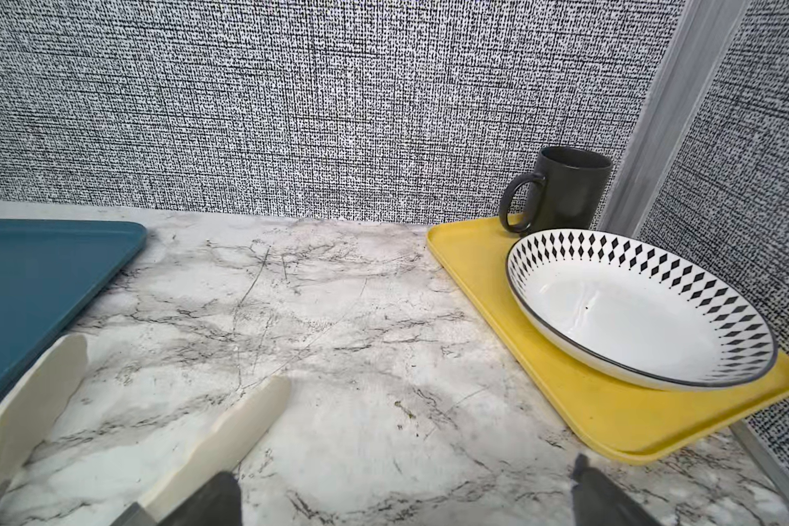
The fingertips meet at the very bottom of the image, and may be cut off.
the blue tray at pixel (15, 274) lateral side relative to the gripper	left
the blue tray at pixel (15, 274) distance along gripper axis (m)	0.22
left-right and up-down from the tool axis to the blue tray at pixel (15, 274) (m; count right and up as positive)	(-0.36, -0.03)
